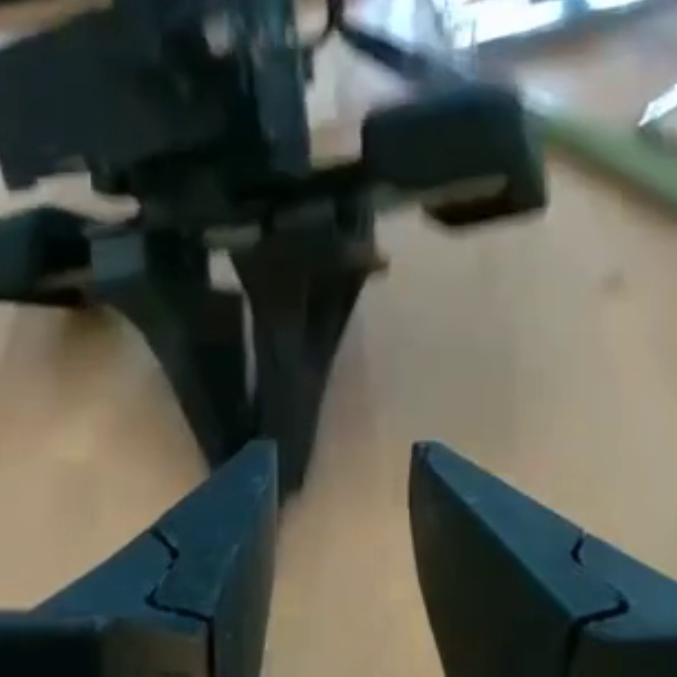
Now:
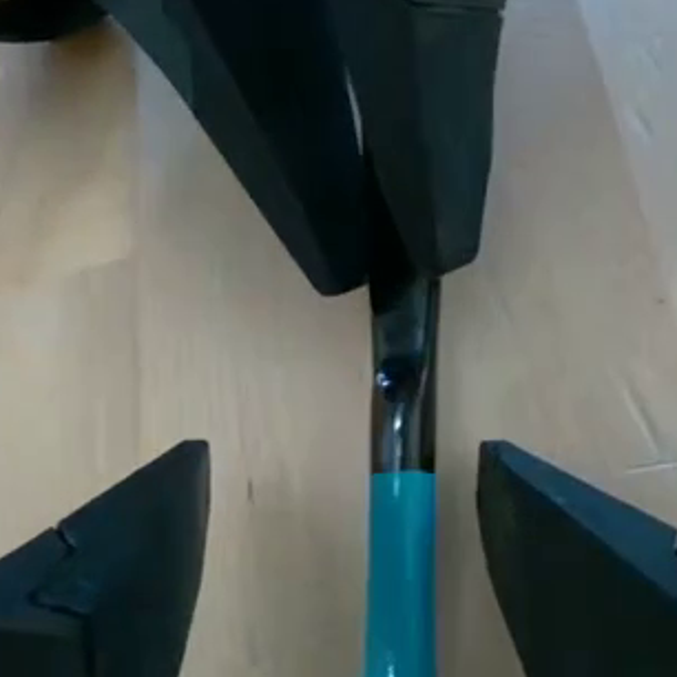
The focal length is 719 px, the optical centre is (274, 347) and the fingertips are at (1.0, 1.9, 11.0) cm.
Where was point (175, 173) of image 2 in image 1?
[126, 409]
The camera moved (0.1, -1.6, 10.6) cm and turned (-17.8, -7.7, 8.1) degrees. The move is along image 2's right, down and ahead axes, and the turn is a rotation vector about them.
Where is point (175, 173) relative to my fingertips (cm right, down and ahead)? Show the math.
Same point in image 1: (126, 409)
Lens distortion: small
With the camera's turn undone = (126, 409) rotated by (17.8, 7.7, -8.1) degrees = (218, 198)
Parallax in x = 218 - 175 = 43 px
Pixels from centre = 218 - 274 = -56 px
Depth = (focal length · move right - pixels from centre · move ahead) / parallax = (719 · 0.1 - (-56) · 10.6) / 43 = (71.9 - (-593.6)) / 43 = 665.5 / 43 = 15.5 cm
Right of the camera = (x - centre x) · depth / focal length = (175 - 274) · 15.5 / 719 = -2.1 cm
Down from the camera = (y - centre y) · depth / focal length = (173 - 347) · 15.5 / 719 = -3.8 cm
From the fingertips = (right, down, depth) - fingertips = (-2.1, -3.8, 15.5) - (1.0, 1.9, 11.0) = (-3.1, -5.7, 4.5) cm
Between the fingers? no
